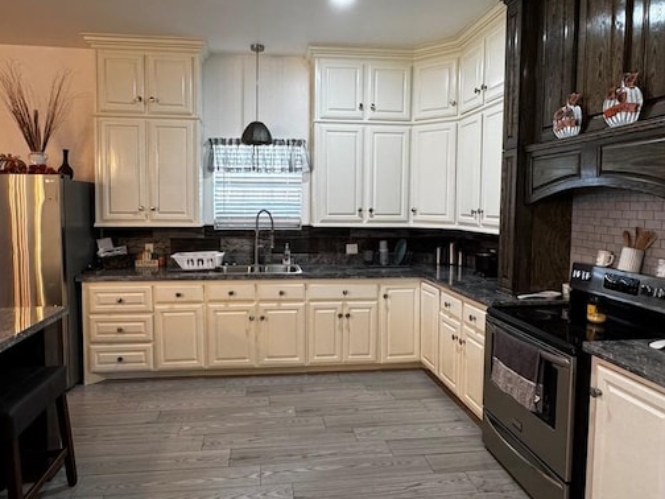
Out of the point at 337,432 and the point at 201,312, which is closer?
the point at 337,432

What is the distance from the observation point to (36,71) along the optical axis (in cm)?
371

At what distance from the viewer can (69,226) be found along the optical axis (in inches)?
130

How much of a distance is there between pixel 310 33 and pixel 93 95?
1.99 metres

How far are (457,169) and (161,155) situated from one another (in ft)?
8.04

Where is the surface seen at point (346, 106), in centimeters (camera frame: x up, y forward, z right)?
(126, 391, 12)

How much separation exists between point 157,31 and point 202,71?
581 millimetres

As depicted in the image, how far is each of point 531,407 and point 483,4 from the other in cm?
257

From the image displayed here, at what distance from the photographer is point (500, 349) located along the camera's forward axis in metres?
2.48

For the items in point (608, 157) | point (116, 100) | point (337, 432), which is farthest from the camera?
point (116, 100)

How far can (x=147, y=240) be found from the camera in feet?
13.2

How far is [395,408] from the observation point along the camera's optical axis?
10.7 feet

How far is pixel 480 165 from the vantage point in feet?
11.1

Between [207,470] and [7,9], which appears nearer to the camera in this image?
[207,470]

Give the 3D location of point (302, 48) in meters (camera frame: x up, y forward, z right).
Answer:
(1.76, 3.85, -0.26)

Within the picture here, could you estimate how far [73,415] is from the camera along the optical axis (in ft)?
9.95

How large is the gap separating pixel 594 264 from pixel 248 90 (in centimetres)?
308

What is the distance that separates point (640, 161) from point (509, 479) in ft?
5.56

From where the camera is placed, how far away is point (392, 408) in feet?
10.7

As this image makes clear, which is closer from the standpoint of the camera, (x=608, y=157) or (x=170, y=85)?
(x=608, y=157)

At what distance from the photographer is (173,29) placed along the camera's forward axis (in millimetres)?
3371

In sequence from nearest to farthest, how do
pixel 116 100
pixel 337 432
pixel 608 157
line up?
pixel 608 157, pixel 337 432, pixel 116 100

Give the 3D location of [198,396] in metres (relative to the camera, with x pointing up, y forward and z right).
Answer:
(-1.09, 3.38, -1.01)
